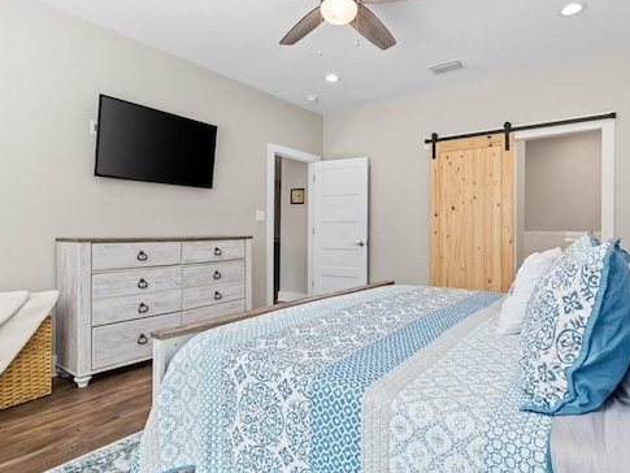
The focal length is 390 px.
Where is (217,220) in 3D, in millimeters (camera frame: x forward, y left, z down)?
(4069, 970, -167)

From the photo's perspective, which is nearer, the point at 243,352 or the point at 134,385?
the point at 243,352

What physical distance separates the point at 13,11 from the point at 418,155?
370cm

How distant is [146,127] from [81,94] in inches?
19.3

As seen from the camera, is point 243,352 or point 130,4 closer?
point 243,352

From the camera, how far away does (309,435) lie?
1.15 metres

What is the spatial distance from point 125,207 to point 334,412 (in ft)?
9.43

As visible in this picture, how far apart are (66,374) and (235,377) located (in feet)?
7.42

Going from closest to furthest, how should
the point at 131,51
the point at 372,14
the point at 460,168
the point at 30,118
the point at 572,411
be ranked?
the point at 572,411 → the point at 372,14 → the point at 30,118 → the point at 131,51 → the point at 460,168

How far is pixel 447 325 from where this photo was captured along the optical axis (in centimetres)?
171

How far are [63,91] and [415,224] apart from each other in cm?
350

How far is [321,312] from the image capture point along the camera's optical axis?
75.7 inches

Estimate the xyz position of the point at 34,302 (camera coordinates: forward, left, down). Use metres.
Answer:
(2.54, 1.70, 0.40)

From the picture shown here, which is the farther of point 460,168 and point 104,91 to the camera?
point 460,168

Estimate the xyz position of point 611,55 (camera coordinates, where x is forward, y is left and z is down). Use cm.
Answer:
(329, -263, -161)

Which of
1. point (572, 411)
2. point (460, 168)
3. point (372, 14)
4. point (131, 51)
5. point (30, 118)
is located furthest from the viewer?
point (460, 168)

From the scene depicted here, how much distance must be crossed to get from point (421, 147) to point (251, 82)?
6.62 ft

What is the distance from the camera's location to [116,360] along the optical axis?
2.92 m

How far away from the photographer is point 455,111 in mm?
4210

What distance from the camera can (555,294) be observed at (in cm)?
103

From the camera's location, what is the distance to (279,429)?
1.22 meters

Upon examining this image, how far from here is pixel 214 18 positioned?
3.00m

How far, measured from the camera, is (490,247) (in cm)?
391
